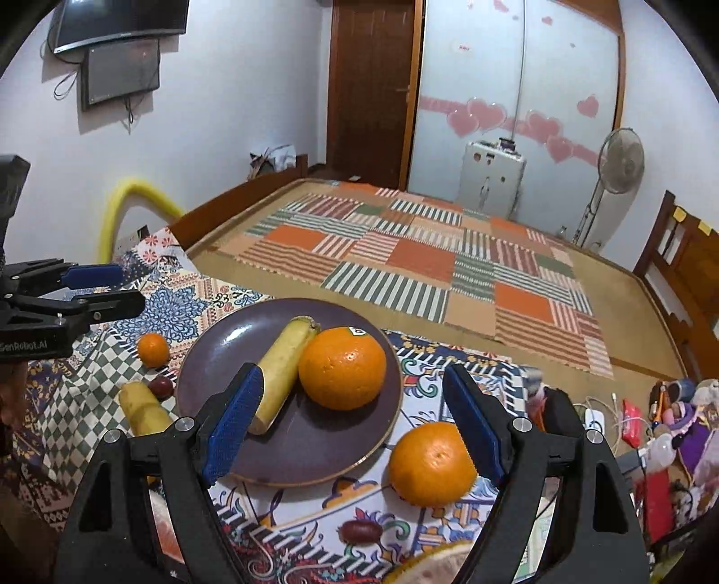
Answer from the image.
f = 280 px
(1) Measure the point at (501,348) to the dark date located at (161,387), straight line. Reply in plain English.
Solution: About 58.4 cm.
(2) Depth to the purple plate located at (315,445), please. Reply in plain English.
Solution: Roughly 18.5 cm from the viewpoint.
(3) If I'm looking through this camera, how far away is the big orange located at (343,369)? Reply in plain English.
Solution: 18.4 cm or so.
